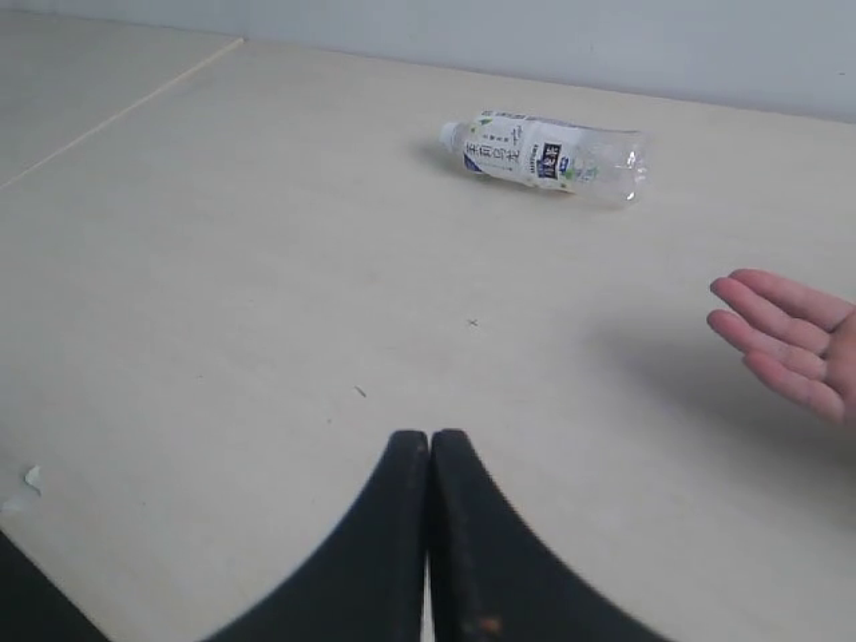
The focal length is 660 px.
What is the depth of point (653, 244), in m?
0.555
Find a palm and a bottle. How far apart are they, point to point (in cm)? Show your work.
Palm: pixel (795, 331), depth ≈ 36.3 cm
Bottle: pixel (530, 150), depth ≈ 59.2 cm
Difference across the image ≈ 18.4 cm
Depth difference = 59.2 - 36.3 = 22.9 cm
Straight-line distance = √(difference across the image² + depth difference²) = √(18.4² + 22.9²) = 29.4 cm
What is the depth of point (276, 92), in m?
0.884
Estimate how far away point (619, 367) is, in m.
0.474
